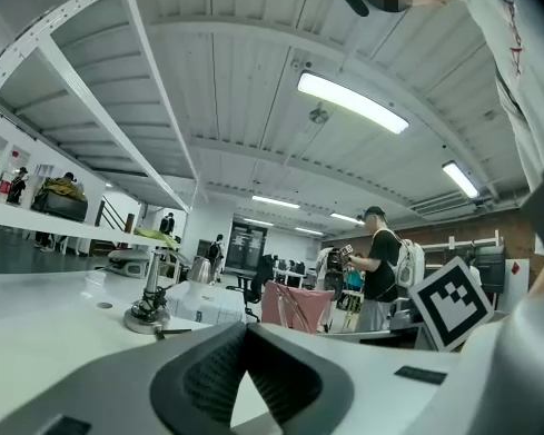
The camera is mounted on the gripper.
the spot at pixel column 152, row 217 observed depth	170 centimetres.
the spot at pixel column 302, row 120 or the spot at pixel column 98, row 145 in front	The spot at pixel column 98, row 145.
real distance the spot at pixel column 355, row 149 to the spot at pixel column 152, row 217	302 centimetres.
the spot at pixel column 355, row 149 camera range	250 centimetres.
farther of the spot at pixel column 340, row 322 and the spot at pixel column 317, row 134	The spot at pixel column 340, row 322.
